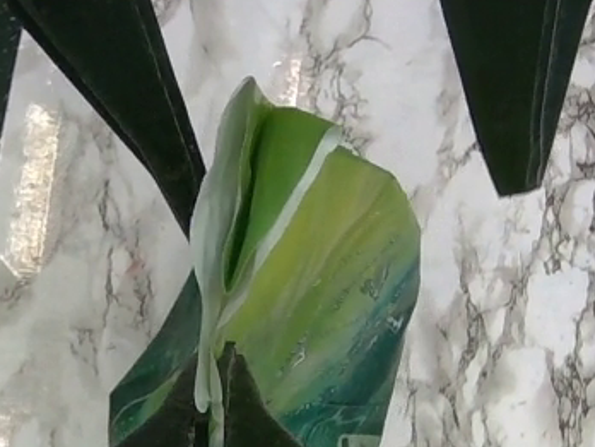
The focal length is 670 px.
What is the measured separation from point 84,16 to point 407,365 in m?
0.358

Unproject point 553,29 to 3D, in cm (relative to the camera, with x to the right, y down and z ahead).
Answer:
(4.4, -3.3, 12.1)

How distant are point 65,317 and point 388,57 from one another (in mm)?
259

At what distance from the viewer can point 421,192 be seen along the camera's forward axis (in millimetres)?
435

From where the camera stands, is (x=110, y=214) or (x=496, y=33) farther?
(x=110, y=214)

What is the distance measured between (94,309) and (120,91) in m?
0.311

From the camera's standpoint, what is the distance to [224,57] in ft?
1.397

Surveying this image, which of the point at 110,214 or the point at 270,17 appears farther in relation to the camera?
the point at 270,17

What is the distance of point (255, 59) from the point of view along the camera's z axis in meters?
0.429

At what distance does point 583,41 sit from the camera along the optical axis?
47.1 cm

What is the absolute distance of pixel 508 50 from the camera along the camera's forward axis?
133 mm

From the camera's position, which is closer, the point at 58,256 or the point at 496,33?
the point at 496,33

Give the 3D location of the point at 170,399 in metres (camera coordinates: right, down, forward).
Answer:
(-0.022, 0.030, 0.110)

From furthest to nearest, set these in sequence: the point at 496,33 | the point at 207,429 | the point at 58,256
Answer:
1. the point at 58,256
2. the point at 496,33
3. the point at 207,429

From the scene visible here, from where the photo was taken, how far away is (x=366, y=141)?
1.423 ft

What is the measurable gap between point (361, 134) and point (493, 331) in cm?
14.9

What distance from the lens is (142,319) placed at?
39.3cm

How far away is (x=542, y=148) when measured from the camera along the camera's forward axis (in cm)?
13.8

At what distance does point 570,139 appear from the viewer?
45.8 cm

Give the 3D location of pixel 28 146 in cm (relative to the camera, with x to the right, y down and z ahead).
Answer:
(-16.2, -4.6, 39.6)

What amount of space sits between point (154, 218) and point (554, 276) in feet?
0.844

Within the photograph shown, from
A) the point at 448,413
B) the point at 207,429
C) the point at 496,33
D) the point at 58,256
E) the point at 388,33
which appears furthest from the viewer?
the point at 388,33

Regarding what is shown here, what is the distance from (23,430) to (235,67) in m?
0.254
